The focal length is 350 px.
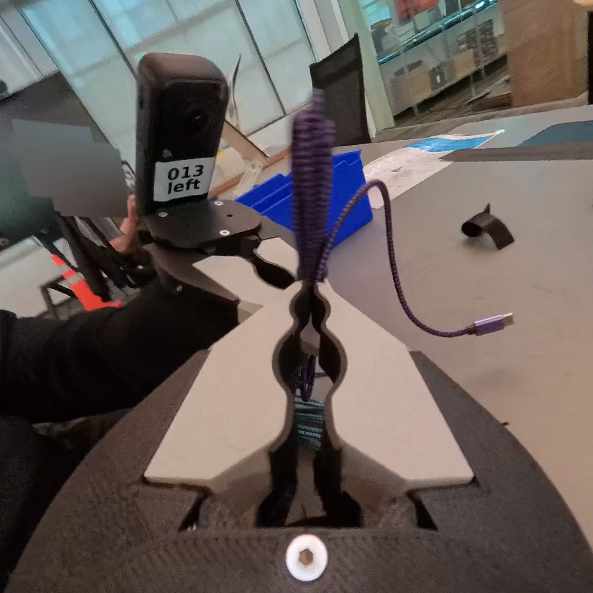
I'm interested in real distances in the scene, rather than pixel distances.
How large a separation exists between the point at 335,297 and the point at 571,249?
0.283 m

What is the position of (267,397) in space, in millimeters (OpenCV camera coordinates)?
(-6, 24, 79)

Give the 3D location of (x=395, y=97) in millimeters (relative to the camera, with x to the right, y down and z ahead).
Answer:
(1438, -2788, 5045)

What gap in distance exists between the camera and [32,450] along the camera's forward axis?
280 millimetres

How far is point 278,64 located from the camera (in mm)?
4902

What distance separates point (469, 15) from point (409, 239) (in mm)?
5964

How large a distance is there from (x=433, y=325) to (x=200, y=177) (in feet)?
0.699

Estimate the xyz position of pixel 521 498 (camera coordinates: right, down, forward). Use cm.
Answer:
(4.0, 3.6, 5.7)

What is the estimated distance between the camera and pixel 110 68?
4.377 m

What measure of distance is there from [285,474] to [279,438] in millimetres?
11

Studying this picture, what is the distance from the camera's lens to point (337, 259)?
0.486 m

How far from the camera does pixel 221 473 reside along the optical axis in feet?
0.206

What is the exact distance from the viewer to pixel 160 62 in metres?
0.177

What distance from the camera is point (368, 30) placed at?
466.4 cm

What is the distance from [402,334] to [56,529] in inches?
10.83

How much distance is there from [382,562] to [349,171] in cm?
50.5

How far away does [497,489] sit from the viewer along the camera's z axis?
59mm

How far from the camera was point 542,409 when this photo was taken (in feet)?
0.617
